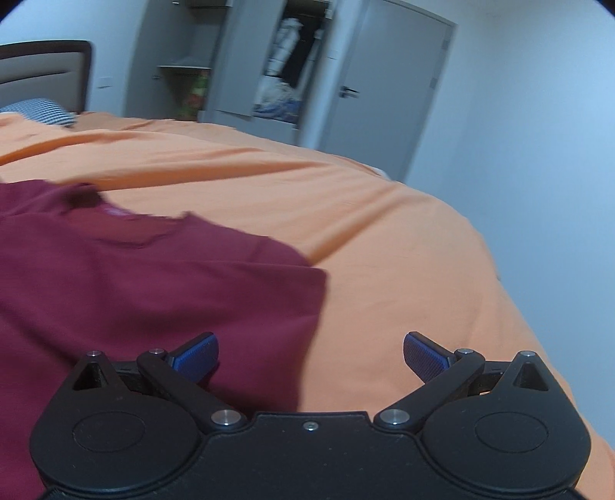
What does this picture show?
A black two-fingered gripper is held in front of a bed with an orange cover and a folded maroon garment on it, with an open wardrobe and a grey door in the background.

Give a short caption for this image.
Gripper facing maroon garment on bed

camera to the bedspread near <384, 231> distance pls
0.37 m

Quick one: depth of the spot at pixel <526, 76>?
1.12 m

